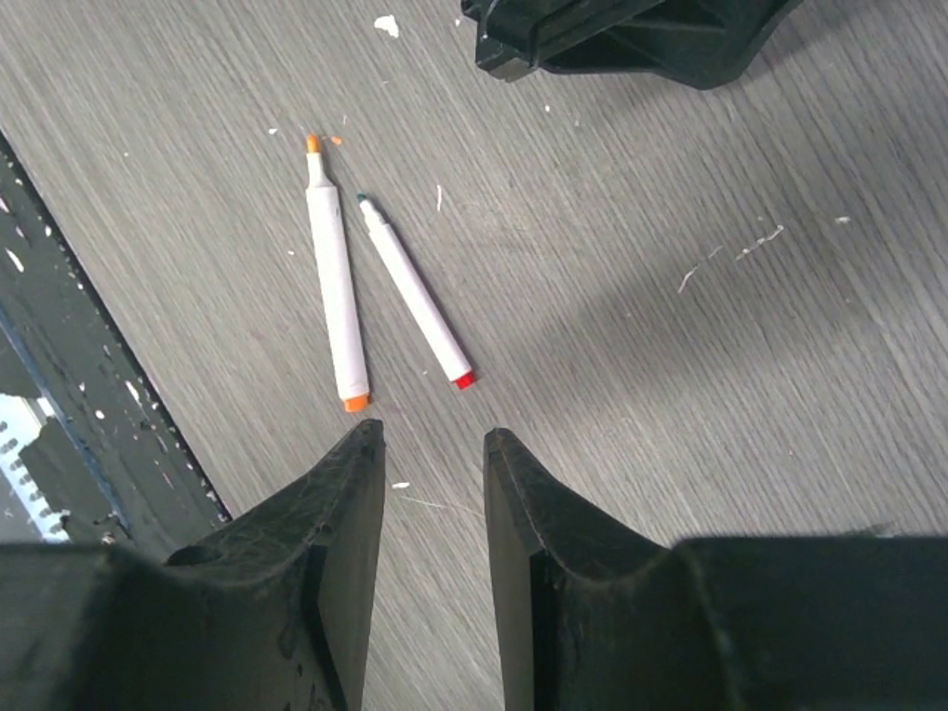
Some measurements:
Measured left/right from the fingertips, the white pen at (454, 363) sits 7 mm right.
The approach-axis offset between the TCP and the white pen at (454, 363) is 80 mm.
